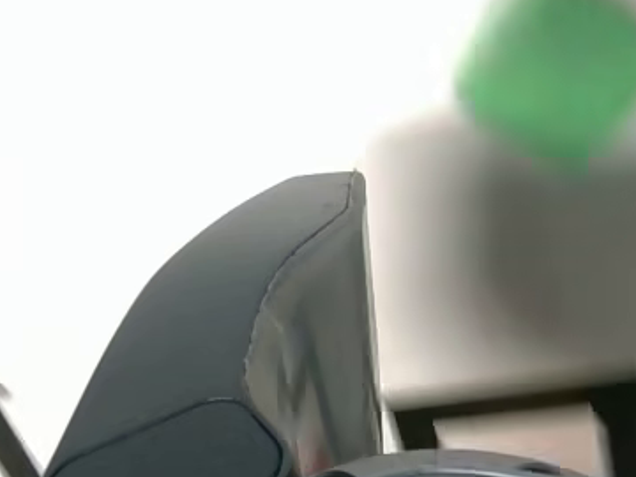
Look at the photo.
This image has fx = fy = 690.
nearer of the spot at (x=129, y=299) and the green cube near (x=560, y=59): The green cube near (x=560, y=59)
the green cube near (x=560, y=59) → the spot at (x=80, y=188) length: 172 millimetres
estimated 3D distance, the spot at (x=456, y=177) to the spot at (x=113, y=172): 120 millimetres
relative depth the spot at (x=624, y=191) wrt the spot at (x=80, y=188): -38 millimetres
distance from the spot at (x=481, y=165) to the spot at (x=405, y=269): 47 millimetres
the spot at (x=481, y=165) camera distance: 222 millimetres
